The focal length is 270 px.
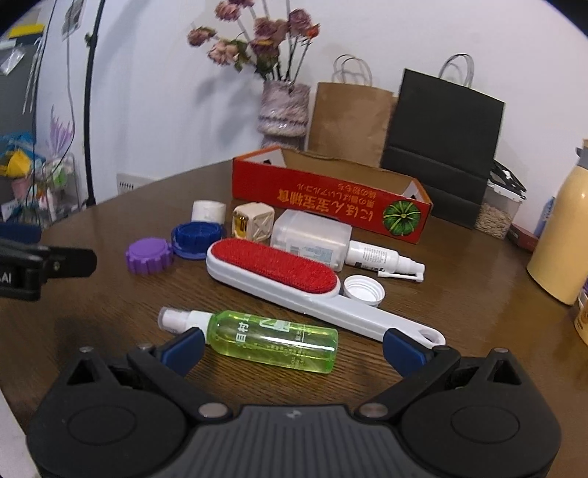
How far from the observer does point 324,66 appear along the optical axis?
60.2cm

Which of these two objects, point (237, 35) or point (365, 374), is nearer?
point (365, 374)

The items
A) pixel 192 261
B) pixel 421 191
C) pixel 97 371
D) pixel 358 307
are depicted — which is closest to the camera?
pixel 97 371

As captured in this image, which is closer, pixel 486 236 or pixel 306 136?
pixel 486 236

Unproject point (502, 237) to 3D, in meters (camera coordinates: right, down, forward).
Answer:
(0.512, -0.070, 0.531)

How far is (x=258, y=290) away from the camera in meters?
0.235

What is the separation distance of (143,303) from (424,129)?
2.007 feet

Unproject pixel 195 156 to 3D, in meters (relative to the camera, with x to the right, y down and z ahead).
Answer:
(-0.362, -0.398, 0.893)

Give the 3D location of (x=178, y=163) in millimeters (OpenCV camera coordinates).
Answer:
(-449, -395, 933)

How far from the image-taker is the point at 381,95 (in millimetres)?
545

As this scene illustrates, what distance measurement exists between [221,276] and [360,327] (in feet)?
0.426

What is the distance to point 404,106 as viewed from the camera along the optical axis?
1.636 ft

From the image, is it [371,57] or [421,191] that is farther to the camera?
[371,57]

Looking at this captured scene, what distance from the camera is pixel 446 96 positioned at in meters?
0.449

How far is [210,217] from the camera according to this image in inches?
12.54

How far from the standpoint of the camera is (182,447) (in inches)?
1.63

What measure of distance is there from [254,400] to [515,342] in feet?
0.951

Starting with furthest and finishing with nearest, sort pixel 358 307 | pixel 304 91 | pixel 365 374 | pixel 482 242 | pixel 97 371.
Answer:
pixel 304 91 > pixel 482 242 > pixel 358 307 > pixel 365 374 > pixel 97 371

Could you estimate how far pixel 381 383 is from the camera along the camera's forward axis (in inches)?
7.09

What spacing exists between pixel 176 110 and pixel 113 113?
47.6cm

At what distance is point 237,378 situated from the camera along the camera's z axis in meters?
0.171

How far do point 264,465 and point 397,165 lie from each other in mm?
633

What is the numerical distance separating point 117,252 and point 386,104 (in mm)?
636
